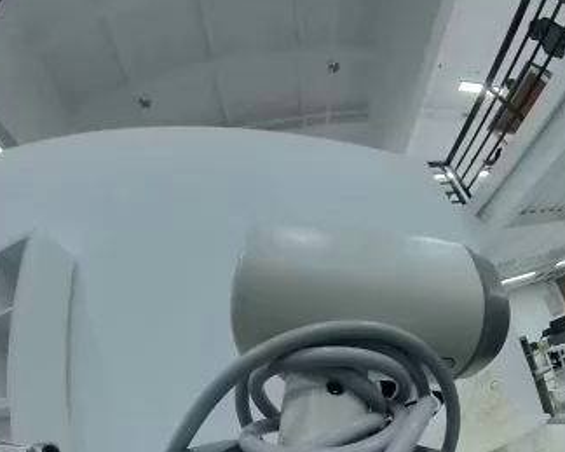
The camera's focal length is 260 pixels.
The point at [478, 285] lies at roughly 3.6 inches from the camera.
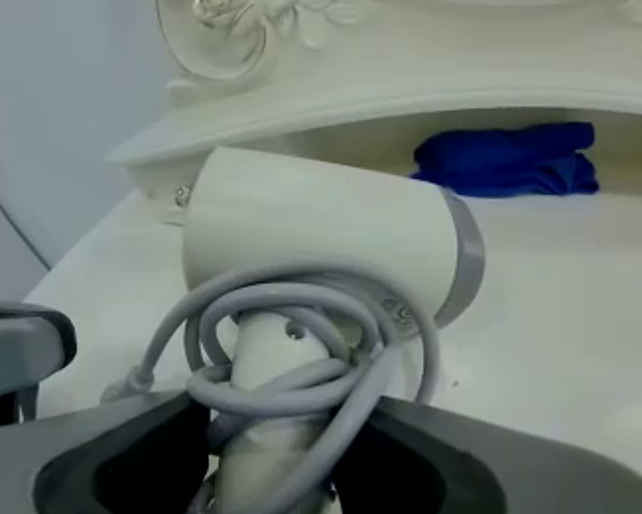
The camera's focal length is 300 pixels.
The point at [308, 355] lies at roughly 3.4 inches from the camera.
